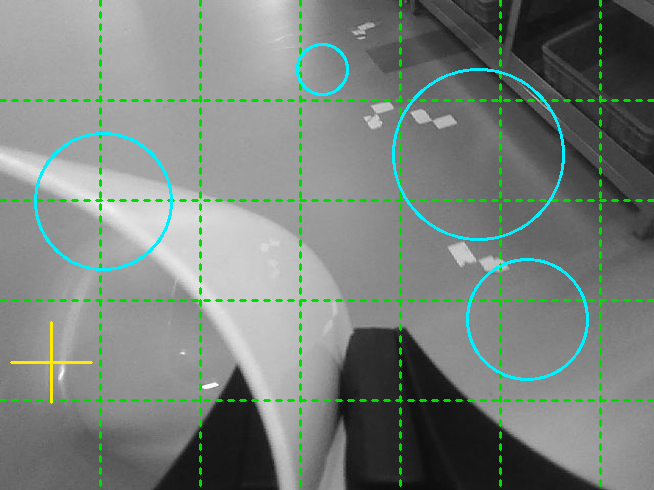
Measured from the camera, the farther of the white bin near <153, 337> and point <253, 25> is point <253, 25>.
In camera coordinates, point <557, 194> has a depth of 5 feet.
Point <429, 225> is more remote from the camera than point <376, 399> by 4 feet.
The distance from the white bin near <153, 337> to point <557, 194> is 5 feet.
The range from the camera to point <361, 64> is 6 feet.
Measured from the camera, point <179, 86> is 6 feet away.
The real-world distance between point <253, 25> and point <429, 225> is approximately 4 feet.
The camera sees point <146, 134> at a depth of 6 feet.
